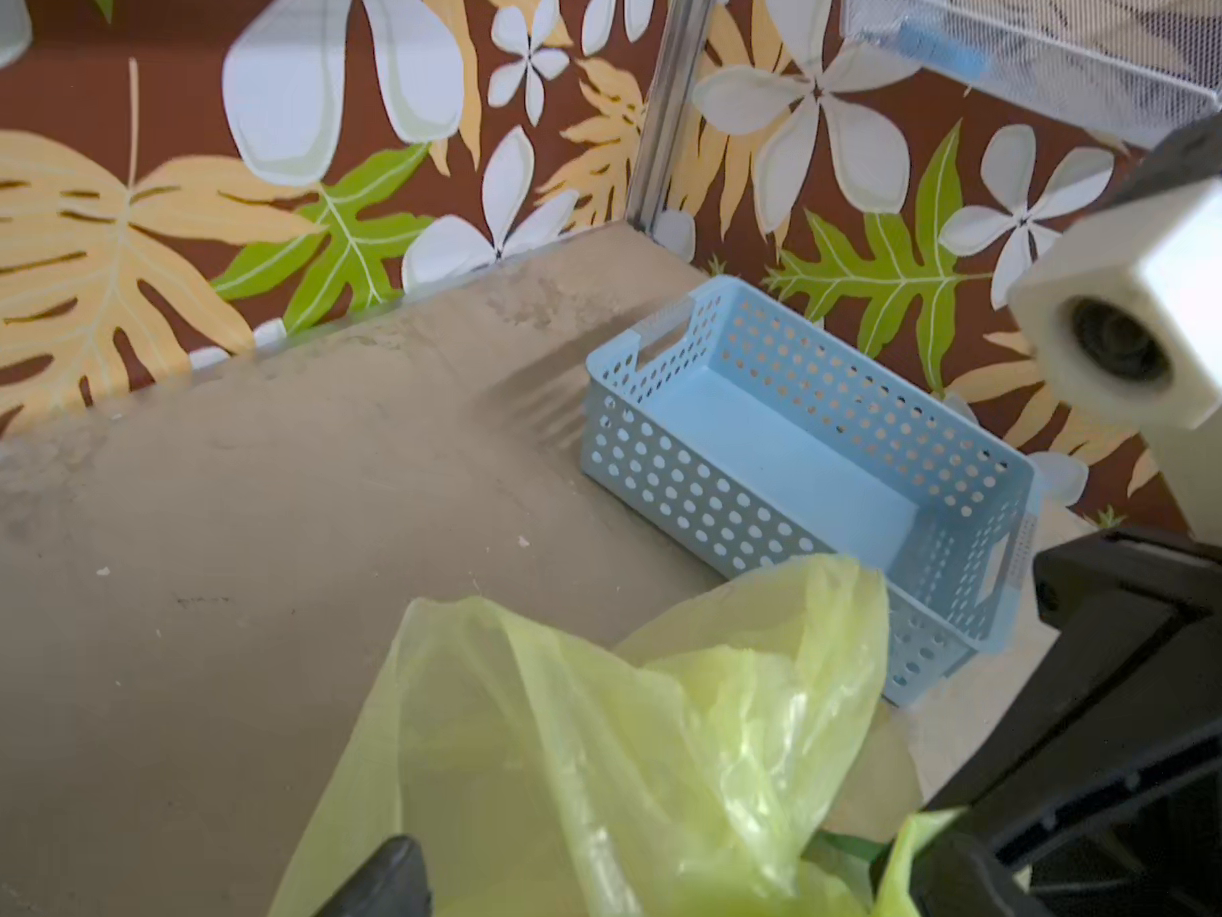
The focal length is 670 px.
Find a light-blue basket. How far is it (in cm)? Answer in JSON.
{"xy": [754, 435], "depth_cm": 57.4}
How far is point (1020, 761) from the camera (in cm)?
12.6
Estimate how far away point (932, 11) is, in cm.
51.2
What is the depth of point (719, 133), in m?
0.749
